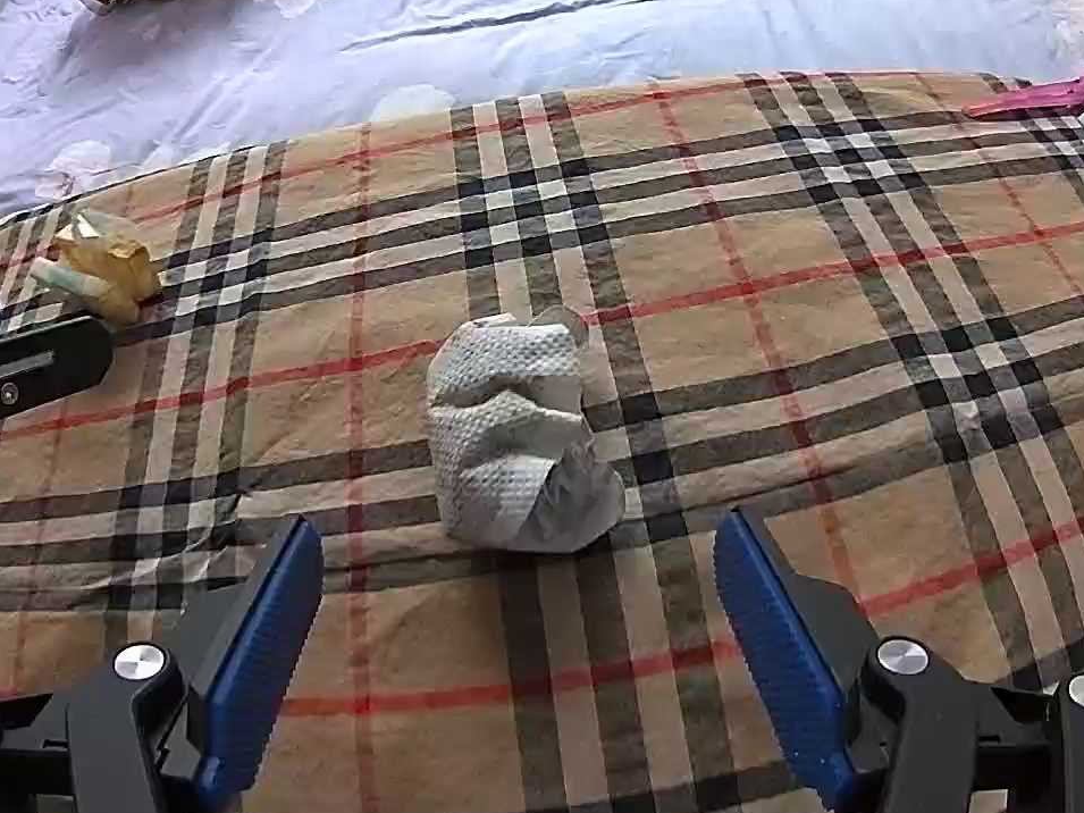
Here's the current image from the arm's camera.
Q: How long is the crumpled grey-white paper towel at (519, 442) physically, in mm? Leave out the unit.
A: 51
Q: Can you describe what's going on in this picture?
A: A gripper with two blue-padded fingers is open in front of a crumpled whitish item on a tan plaid cloth, with a yellowish crumpled object to the left and something pink at the right edge.
Q: Is the crumpled grey-white paper towel at (519, 442) more than 17 mm in width?
A: Yes
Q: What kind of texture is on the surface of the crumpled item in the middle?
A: Small embossed dots
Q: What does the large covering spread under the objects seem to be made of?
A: Woven fabric
